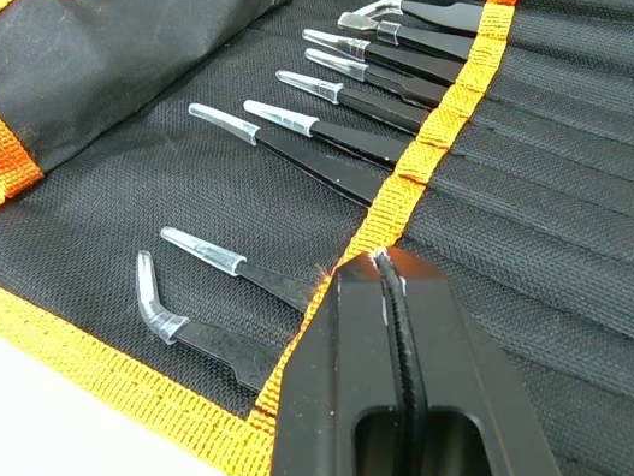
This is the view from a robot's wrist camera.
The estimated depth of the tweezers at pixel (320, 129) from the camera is 0.138 m.
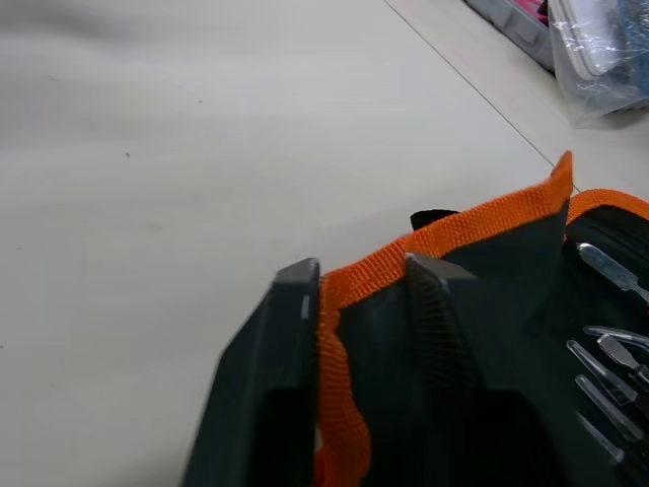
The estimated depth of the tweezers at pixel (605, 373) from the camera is 0.135 m.
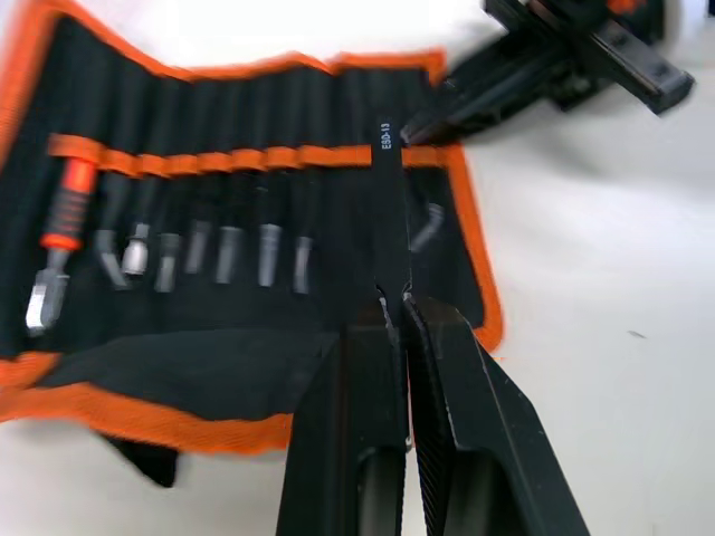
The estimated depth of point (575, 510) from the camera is 0.053 m.
